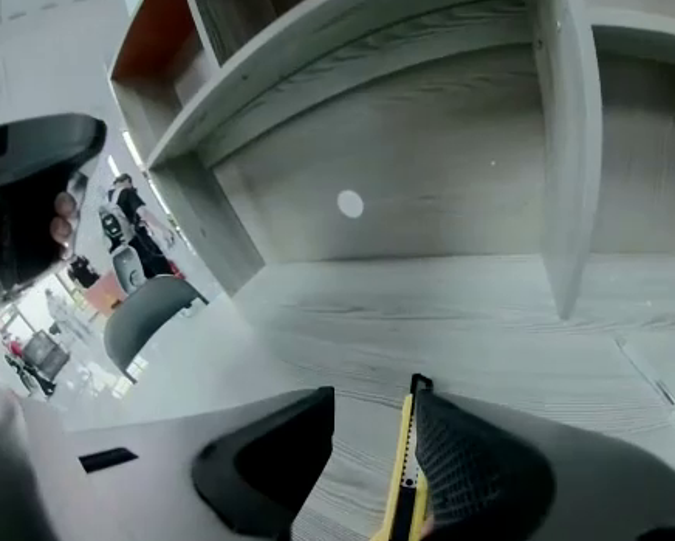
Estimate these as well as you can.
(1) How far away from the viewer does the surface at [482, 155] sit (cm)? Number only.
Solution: 24.4
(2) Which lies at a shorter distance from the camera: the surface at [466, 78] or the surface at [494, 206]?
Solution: surface at [466, 78]
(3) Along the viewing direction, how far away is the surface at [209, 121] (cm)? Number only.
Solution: 33.0
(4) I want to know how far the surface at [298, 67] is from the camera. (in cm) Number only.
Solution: 25.9
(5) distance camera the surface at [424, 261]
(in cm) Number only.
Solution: 37.4
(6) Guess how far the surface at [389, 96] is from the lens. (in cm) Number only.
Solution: 25.5
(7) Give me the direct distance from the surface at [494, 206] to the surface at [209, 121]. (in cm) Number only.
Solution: 45.9
